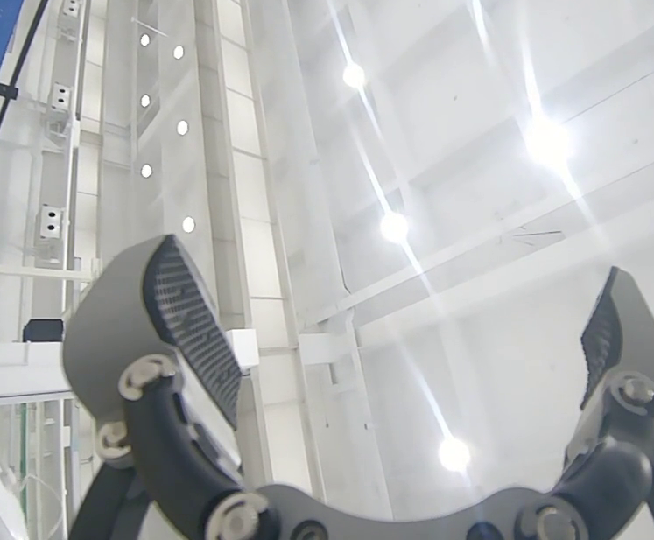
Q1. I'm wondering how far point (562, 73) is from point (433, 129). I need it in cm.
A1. approximately 141.3 centimeters

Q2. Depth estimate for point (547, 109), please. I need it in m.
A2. approximately 3.668 meters

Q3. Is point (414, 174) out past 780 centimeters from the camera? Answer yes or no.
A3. no

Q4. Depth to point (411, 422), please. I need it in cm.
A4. approximately 465.8 centimeters

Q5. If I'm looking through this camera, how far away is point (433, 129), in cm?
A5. approximately 447.3 centimeters

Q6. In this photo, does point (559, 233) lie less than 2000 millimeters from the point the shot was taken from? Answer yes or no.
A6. no

